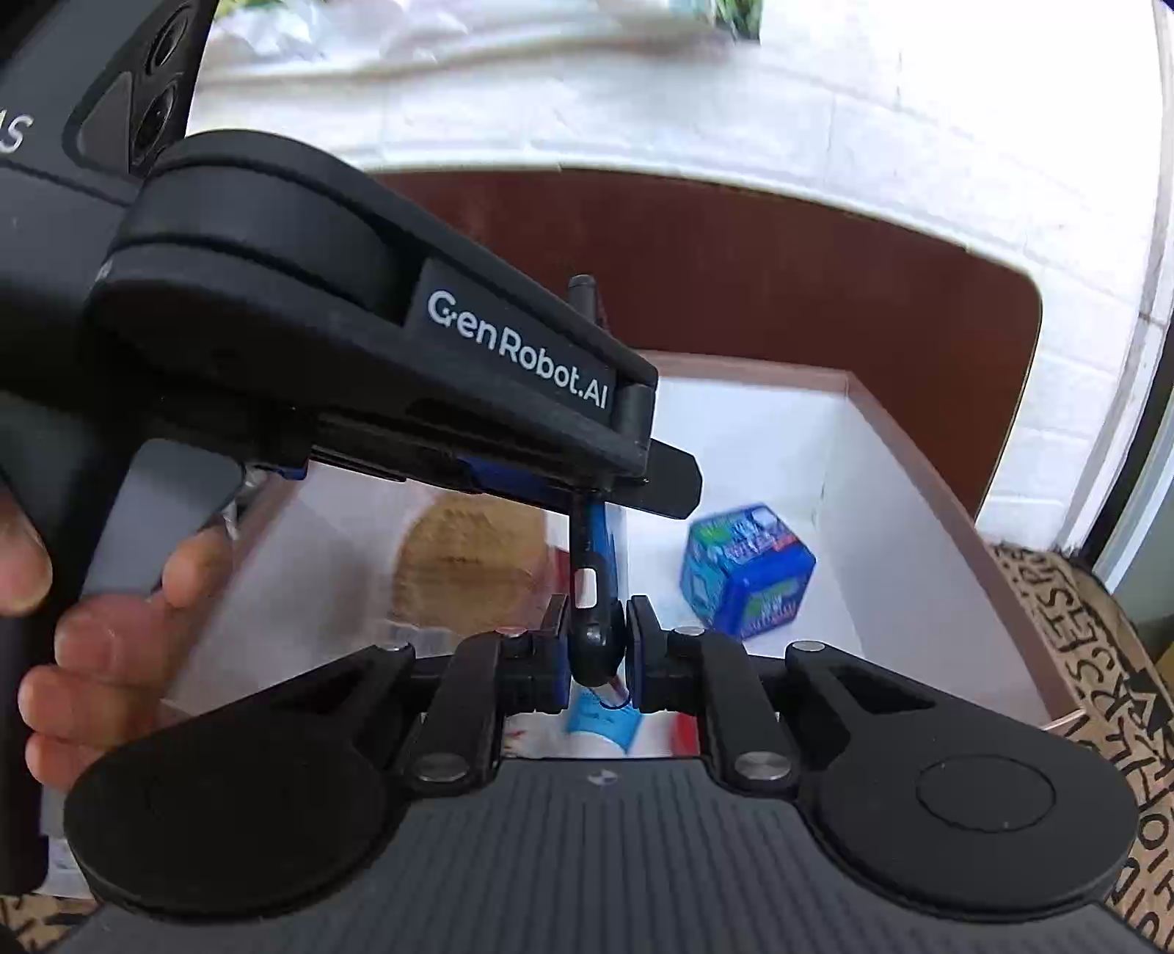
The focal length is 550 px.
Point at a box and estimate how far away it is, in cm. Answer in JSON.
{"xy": [743, 568], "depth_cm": 27.4}
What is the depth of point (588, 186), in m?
0.291
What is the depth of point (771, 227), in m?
0.298
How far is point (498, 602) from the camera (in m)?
0.253
